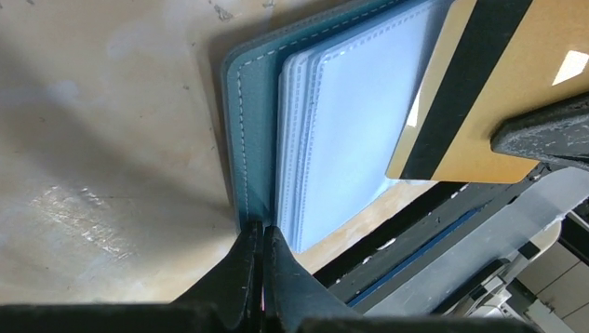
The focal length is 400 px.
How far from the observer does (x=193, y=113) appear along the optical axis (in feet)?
0.32

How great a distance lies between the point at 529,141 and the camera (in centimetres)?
13.9

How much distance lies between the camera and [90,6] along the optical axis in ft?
0.22

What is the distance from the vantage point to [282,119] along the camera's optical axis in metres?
0.11

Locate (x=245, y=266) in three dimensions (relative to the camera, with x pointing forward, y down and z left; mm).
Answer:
(100, 25, 13)

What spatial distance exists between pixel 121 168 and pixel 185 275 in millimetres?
68

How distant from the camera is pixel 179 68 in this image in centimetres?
8.7

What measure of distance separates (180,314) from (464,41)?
11.2cm

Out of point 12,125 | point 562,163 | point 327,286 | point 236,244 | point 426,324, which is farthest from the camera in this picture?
point 327,286

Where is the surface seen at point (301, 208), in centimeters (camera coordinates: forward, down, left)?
(13.9, 1.5, -0.2)

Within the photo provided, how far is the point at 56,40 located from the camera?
6.8 cm

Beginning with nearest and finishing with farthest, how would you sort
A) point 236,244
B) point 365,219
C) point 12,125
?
point 12,125, point 236,244, point 365,219

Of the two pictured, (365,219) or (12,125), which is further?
(365,219)

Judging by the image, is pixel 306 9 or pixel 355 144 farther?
pixel 355 144

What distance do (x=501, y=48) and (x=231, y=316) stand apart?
104mm

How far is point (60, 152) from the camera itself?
0.08m

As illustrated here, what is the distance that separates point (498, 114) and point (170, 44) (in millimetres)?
109

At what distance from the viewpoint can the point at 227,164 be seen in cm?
11.9

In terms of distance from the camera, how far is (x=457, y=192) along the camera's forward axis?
285 mm

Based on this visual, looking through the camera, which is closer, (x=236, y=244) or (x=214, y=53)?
(x=214, y=53)

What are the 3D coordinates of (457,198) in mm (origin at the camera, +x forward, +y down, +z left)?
(292, 23, -114)

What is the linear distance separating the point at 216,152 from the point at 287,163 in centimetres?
2.1

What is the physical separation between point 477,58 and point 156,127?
3.64 inches
